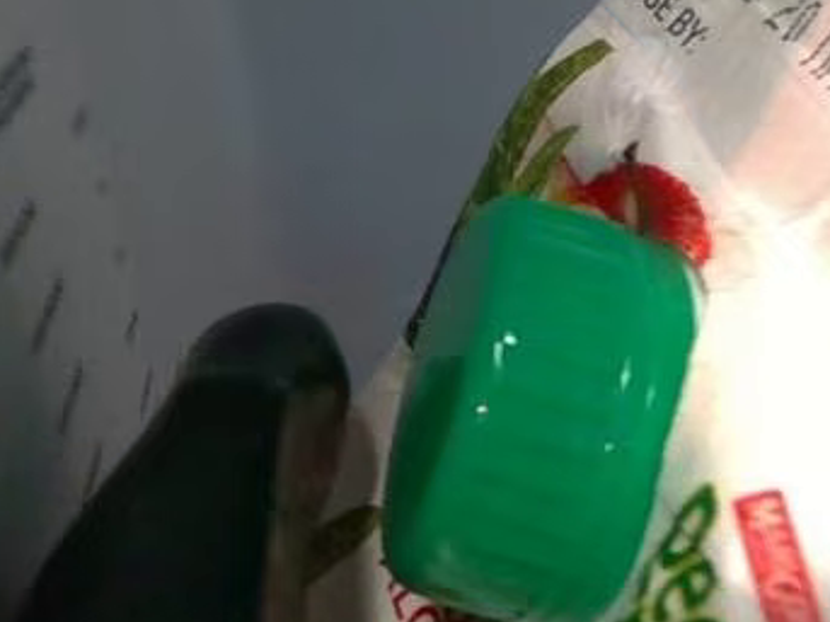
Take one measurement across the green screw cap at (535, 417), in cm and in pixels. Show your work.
Physical span ≈ 2.8 cm
Edge pixels: (484, 618), (589, 212)
Span in pixels = √((589 − 484)² + (618 − 212)²) = 419 px
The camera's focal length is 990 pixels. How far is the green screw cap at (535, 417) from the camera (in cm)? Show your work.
Distance from the camera = focal length × physical span / span in pixels = 990 × 2.8 / 419 = 6.6 cm
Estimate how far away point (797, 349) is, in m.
0.066
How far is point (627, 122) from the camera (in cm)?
8.2
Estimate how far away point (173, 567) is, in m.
0.059
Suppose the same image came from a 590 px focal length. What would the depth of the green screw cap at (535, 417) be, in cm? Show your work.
Distance from the camera = focal length × physical span / span in pixels = 590 × 2.8 / 419 = 3.9 cm
